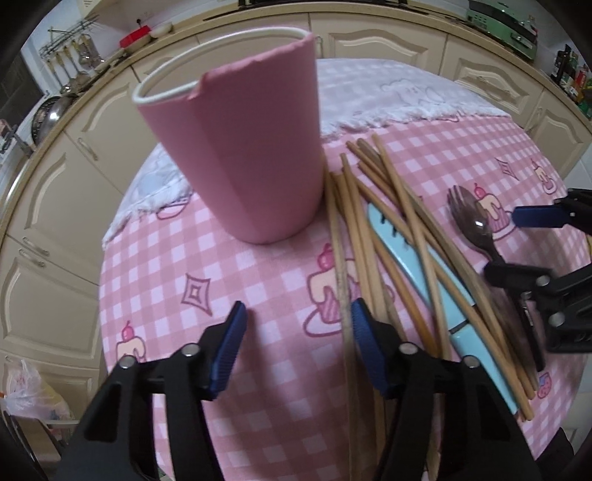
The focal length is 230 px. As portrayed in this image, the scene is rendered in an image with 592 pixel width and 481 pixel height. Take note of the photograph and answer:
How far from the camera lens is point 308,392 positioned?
0.350ft

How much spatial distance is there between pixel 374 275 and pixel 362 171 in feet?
0.27

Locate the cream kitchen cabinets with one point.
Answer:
(56, 207)

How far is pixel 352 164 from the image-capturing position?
16.6 cm

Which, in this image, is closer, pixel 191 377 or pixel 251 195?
pixel 191 377

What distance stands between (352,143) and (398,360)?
0.16 m

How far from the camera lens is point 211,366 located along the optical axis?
0.07 meters

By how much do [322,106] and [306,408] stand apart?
0.832ft

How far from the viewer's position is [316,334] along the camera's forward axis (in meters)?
0.12

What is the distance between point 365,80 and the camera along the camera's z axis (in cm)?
22.2

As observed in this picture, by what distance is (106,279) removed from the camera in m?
0.15

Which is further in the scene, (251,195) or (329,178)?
(329,178)

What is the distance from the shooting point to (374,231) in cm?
13.8

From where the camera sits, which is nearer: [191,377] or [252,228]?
[191,377]

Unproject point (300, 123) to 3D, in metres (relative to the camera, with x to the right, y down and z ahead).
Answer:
(0.001, -0.050, 0.082)

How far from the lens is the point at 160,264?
0.15 meters

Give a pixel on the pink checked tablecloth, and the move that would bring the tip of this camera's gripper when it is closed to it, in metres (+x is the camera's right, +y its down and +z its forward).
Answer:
(237, 281), offset (-0.038, -0.014, 0.007)

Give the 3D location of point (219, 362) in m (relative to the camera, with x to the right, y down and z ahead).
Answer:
(-0.029, 0.042, 0.073)

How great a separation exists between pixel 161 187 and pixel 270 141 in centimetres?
15.6
